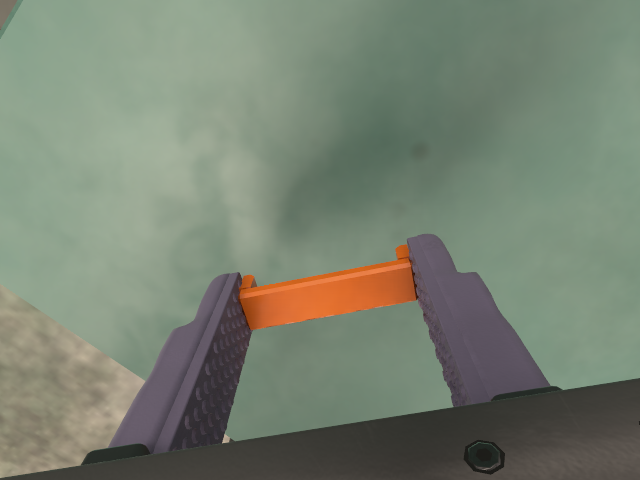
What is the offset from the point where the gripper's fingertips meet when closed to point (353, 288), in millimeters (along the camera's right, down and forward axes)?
(8, 2, -13)

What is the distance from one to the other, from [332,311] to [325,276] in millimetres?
12

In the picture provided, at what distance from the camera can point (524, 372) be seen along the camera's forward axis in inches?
3.18

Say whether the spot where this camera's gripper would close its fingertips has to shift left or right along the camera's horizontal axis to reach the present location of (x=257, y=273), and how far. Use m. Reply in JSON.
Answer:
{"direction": "left", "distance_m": 0.031}

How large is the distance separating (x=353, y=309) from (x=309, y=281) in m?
0.02

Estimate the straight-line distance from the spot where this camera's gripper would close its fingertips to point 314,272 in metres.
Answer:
0.04

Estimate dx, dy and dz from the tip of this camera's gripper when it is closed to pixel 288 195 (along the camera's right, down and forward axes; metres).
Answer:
(-0.016, -0.032, 0.031)

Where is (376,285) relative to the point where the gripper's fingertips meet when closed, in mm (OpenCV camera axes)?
(15, 1, -14)

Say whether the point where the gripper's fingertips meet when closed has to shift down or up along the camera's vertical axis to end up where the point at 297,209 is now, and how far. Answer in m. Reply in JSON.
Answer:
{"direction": "up", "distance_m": 0.026}

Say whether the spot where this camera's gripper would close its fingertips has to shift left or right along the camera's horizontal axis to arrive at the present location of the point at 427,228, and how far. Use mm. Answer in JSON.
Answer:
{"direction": "right", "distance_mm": 43}

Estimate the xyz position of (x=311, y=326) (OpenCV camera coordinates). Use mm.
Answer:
(-4, 41, 209)

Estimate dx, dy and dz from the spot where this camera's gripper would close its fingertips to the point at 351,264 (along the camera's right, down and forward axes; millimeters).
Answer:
(11, -3, 43)

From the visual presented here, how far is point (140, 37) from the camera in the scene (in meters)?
0.16

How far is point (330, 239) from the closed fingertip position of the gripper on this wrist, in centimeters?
4.1

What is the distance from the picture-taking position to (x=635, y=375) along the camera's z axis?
216 millimetres

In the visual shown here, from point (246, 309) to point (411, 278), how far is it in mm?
53

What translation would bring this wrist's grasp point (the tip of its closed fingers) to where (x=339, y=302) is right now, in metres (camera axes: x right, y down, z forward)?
(0.004, 0.006, -0.011)

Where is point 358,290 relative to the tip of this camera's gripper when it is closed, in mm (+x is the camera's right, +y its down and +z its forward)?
(9, 2, -13)

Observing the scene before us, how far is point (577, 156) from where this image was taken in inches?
6.84

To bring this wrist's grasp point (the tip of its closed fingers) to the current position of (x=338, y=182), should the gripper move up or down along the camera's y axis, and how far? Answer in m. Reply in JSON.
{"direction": "up", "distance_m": 0.037}
